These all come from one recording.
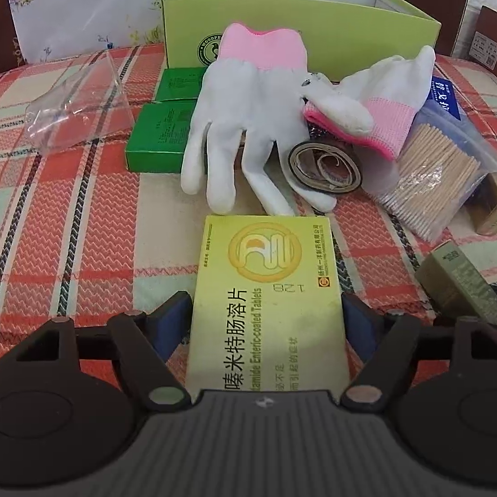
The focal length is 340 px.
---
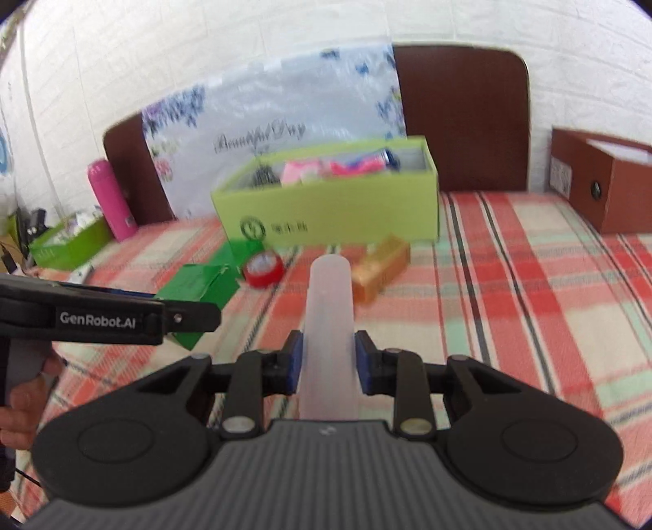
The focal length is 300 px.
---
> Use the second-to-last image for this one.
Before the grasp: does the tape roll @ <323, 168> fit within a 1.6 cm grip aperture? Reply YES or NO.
NO
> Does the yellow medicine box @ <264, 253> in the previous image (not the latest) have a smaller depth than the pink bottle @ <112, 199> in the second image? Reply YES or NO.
YES
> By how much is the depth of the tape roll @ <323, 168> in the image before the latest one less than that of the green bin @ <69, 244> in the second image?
27.2 cm
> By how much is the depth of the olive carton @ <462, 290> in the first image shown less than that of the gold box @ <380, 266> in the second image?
13.5 cm
